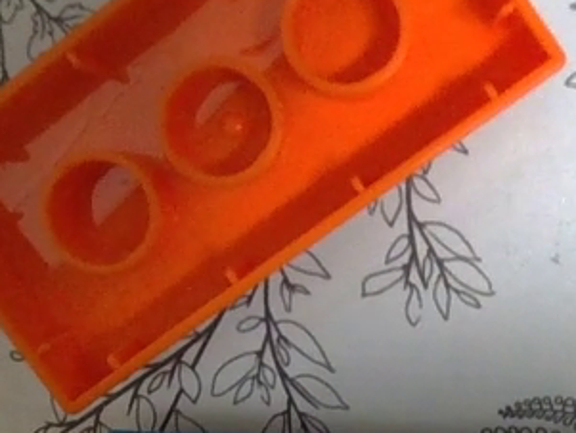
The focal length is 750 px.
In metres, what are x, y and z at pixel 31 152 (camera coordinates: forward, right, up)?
(0.092, -0.030, 0.007)

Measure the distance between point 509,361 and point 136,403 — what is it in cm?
4.7

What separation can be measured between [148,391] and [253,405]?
0.044 ft

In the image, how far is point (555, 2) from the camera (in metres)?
0.085

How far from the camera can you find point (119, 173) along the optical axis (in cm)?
9.0

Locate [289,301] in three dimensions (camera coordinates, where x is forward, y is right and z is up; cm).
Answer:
(9.1, 0.0, -1.0)

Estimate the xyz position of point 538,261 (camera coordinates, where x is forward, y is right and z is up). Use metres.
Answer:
(0.087, 0.030, -0.005)

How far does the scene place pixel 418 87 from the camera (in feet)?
0.273

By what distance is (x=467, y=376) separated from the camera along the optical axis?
8.9 centimetres

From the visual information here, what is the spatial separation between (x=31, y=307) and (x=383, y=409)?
1.70 inches

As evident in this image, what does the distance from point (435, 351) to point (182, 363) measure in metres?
0.031

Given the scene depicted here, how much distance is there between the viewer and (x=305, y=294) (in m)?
0.091

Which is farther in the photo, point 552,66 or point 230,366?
point 230,366

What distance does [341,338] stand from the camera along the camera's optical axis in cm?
9.1

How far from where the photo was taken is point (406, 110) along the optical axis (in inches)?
3.29

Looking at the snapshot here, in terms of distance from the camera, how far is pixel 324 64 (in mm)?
84

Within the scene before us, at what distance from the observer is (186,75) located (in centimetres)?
8.1
